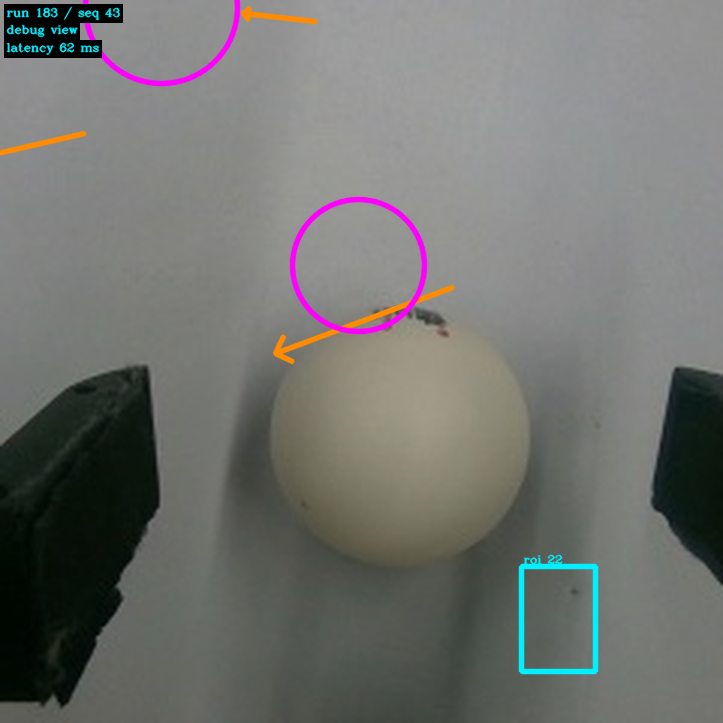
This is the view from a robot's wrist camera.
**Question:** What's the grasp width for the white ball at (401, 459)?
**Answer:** ~39 millimetres

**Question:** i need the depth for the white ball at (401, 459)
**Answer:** ~90 millimetres

